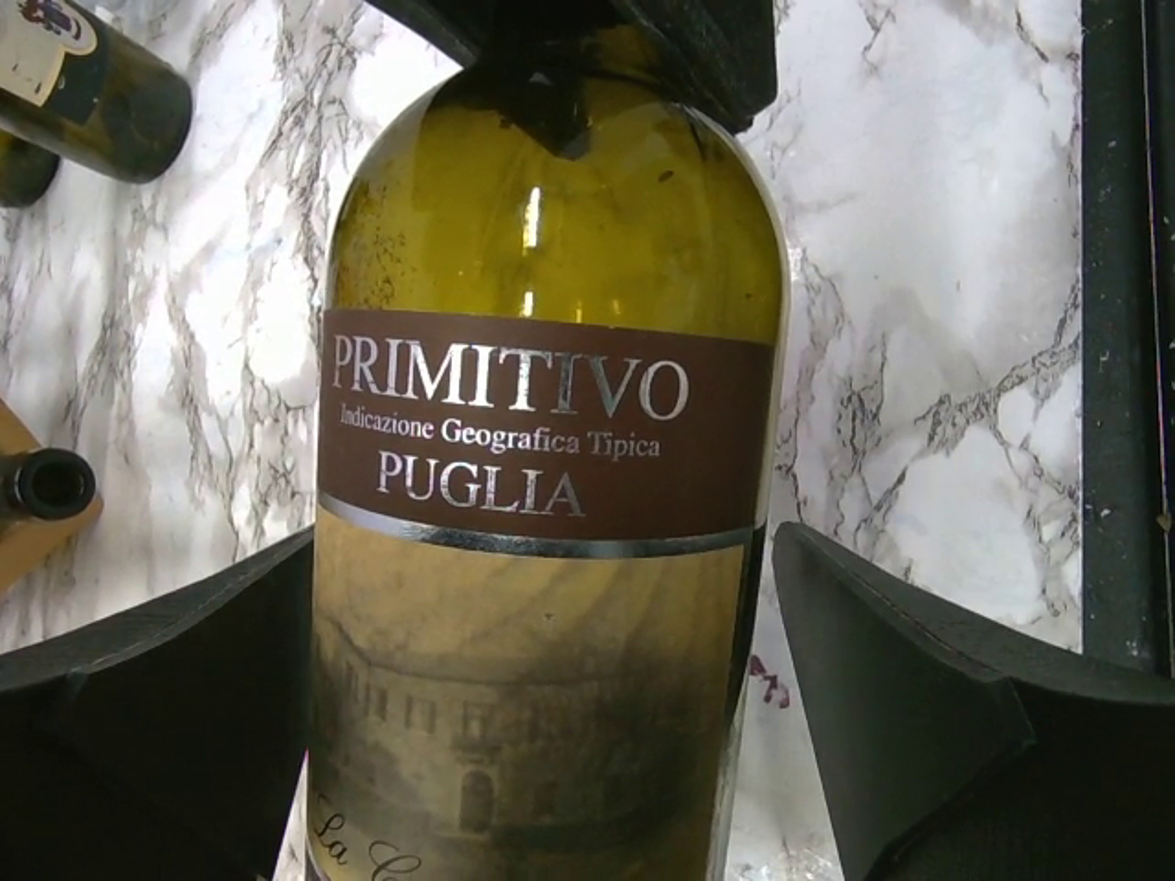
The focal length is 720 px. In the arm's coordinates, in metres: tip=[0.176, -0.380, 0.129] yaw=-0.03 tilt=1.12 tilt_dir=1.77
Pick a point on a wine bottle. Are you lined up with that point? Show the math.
Wine bottle: at (46, 485)
Going straight down, the gripper lands at: (561, 540)
Error right in the picture ≈ -0.243 m
Error up in the picture ≈ 0.031 m
Picture right, in the arm's axes = (cos(yaw), sin(yaw)) = (cos(-0.03), sin(-0.03)) = (1.000, -0.030)
Picture up, in the arm's axes = (-sin(yaw), cos(yaw)) = (0.030, 1.000)
Move = error right × picture right + error up × picture up = -0.243 × (1.000, -0.030) + 0.031 × (0.030, 1.000) = (-0.242, 0.038) m
New position = tip + move = (0.176, -0.380) + (-0.242, 0.038) = (-0.066, -0.342) m
Distance to move = √((-0.242)² + 0.038²) = 0.245 m
Lined up (within 0.02 m)? 0.245 ≥ 0.02, so no
